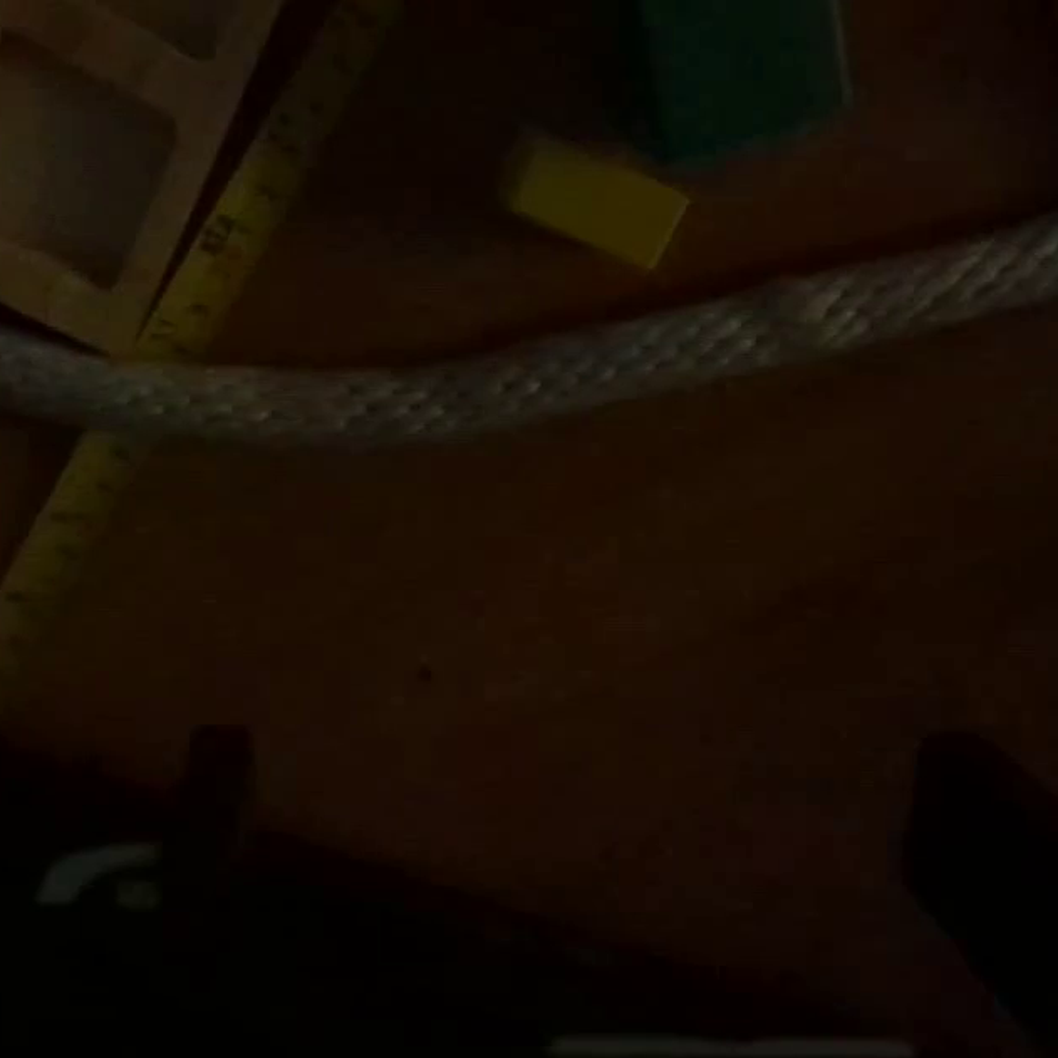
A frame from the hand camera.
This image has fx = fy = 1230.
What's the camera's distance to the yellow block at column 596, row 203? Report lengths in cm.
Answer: That's 24.3cm.
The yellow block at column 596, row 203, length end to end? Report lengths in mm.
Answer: It's about 36mm long.
